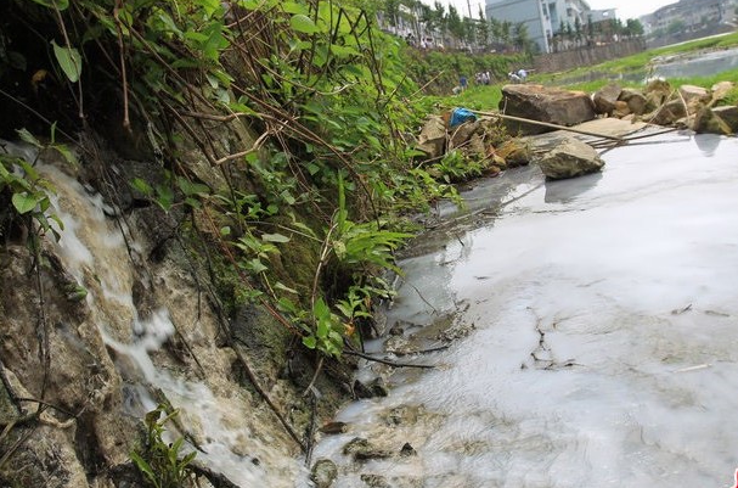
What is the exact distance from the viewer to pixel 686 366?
2.04 metres

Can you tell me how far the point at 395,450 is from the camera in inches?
76.5

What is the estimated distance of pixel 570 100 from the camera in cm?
1092

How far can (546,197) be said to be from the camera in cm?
558

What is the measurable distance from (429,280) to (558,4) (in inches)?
3002

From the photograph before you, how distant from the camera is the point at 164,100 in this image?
2.06 meters

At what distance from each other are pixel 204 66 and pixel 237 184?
28.5 inches

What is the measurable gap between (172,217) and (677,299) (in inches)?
87.4

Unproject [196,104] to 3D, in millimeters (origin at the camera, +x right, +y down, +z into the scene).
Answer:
(-682, -555, 2325)

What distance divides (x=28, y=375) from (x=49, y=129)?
2.82 ft

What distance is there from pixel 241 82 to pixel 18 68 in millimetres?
1180

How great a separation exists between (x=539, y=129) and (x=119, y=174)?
9927mm

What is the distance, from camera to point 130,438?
1455mm

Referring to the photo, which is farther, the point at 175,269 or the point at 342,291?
the point at 342,291

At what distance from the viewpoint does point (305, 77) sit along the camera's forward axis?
3.06m

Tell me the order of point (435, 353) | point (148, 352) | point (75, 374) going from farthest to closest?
point (435, 353), point (148, 352), point (75, 374)

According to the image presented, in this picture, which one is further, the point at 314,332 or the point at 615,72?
the point at 615,72

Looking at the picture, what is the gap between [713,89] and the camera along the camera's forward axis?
31.8 feet

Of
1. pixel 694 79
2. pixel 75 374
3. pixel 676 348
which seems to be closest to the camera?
pixel 75 374

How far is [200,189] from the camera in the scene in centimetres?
217

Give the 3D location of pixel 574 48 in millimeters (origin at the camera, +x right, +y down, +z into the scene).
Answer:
(22001, -20937, 60295)

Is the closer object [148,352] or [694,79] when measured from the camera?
[148,352]

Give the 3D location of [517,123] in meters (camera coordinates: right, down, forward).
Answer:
(2.80, -2.27, 10.68)
